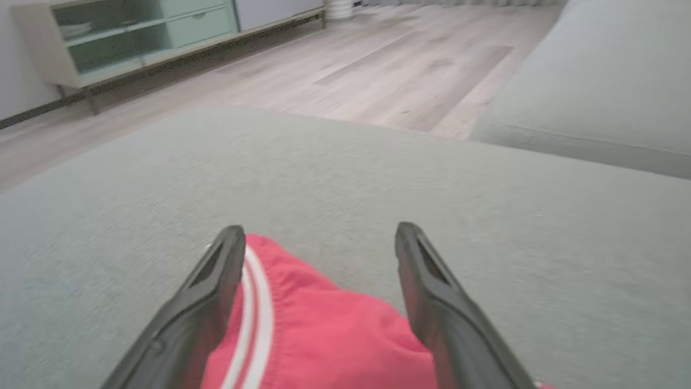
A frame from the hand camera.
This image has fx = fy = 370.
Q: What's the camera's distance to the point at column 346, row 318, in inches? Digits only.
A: 6.7
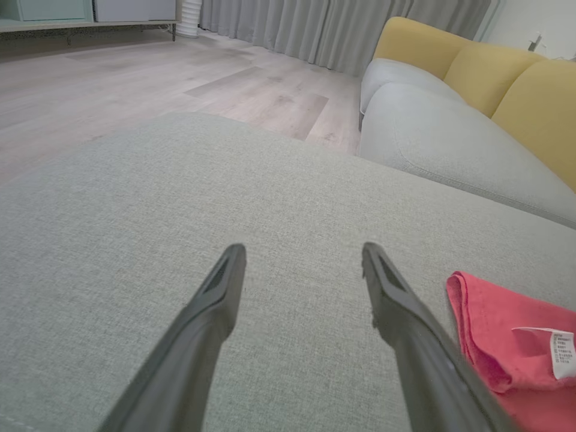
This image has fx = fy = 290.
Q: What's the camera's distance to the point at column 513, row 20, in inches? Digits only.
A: 87.6
